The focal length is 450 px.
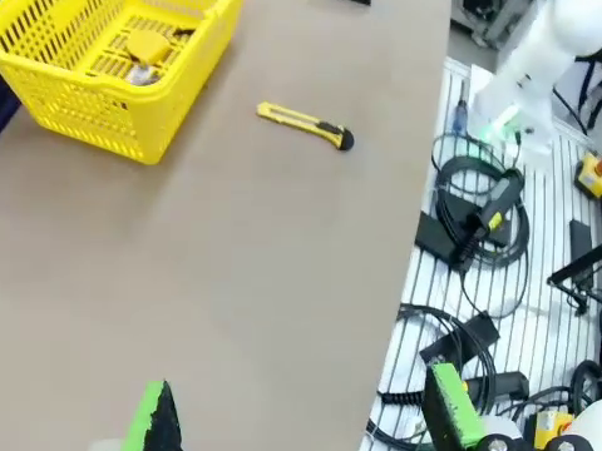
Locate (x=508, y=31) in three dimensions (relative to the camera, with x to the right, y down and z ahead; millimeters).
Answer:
(1178, -1091, 2222)

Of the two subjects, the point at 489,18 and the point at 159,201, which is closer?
the point at 159,201

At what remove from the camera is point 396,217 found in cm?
61.8

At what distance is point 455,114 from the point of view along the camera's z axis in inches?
36.71

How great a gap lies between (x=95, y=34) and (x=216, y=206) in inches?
13.64

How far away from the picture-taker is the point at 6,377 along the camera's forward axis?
1.379 feet

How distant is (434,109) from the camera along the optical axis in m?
0.725

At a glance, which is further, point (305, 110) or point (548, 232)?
point (548, 232)

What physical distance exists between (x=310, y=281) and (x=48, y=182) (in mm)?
364

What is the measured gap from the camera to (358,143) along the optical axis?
0.656 meters

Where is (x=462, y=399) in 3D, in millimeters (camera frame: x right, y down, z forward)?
(44, 46, 112)

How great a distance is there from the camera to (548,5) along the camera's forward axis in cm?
68.0

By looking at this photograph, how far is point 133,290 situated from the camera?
499mm

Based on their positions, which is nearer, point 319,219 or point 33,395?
point 33,395

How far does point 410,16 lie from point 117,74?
56.8cm

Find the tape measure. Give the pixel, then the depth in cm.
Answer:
(149, 50), 61.6 cm

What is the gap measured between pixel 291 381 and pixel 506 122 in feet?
2.381

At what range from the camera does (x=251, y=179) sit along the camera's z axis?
59.3 cm
